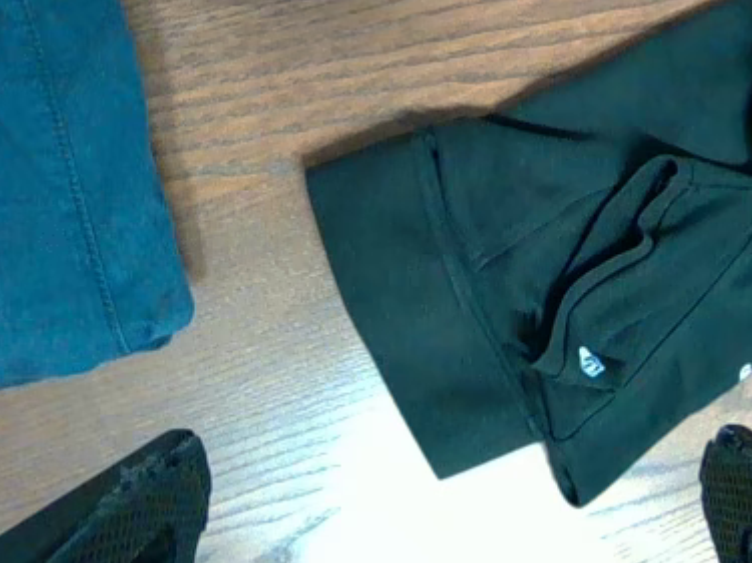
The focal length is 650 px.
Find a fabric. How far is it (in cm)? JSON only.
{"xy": [594, 243], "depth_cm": 37.3}
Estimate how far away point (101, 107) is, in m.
0.29
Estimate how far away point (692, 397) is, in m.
0.39
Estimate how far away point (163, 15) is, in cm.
36.1
